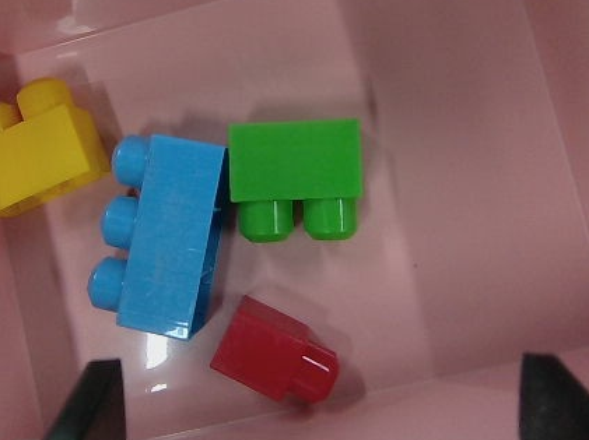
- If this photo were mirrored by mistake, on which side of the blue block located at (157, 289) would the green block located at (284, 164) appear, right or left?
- left
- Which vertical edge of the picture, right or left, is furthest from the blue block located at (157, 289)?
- right
